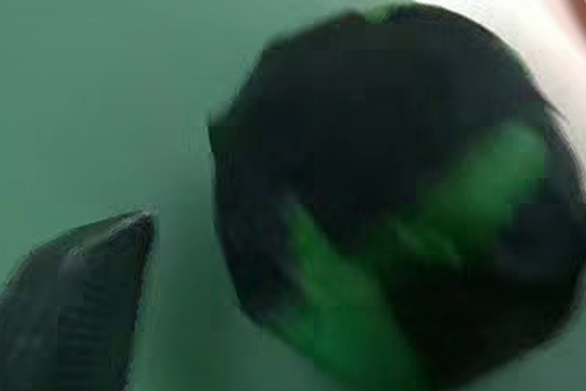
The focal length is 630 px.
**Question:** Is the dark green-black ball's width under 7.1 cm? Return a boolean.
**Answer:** True

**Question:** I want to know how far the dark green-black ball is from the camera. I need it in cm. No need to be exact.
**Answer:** Approximately 8 cm.

